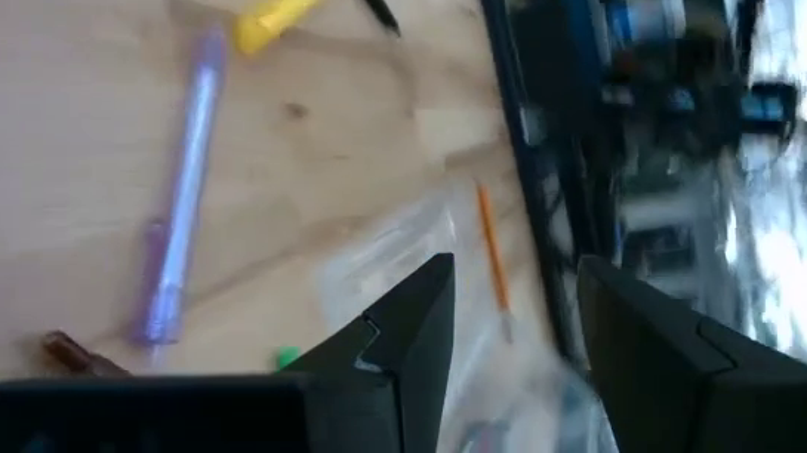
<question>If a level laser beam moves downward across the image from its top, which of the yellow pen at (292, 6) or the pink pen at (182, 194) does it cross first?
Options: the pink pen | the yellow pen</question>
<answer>the yellow pen</answer>
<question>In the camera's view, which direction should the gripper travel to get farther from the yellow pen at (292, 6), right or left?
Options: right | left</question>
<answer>right</answer>
